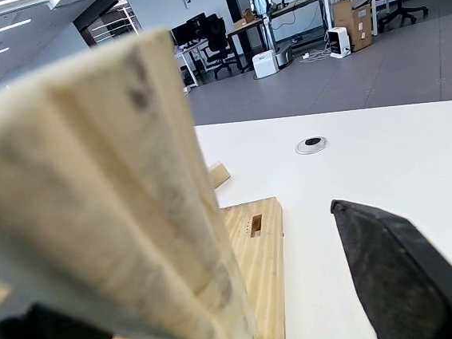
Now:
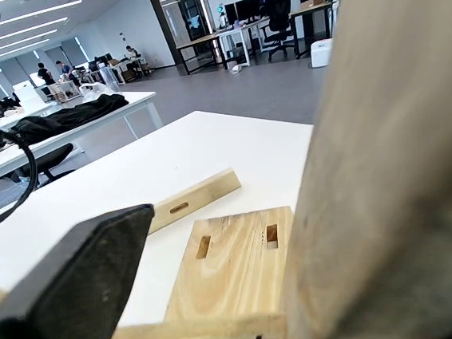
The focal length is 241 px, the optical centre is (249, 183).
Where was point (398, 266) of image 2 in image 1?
moved
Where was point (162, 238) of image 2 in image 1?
hidden
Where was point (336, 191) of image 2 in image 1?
moved
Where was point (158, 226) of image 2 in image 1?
hidden
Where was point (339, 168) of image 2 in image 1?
moved
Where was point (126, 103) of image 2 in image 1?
hidden
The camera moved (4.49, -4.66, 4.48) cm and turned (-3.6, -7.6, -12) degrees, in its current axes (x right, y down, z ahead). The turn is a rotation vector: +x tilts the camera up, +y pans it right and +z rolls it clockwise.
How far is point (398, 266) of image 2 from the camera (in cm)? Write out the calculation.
Same point in image 1: it moved, so can't triangulate
Estimated depth ≈ 5.8 cm
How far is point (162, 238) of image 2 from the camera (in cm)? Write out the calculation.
Same point in image 1: hidden, so can't triangulate
Estimated depth ≈ 36.0 cm
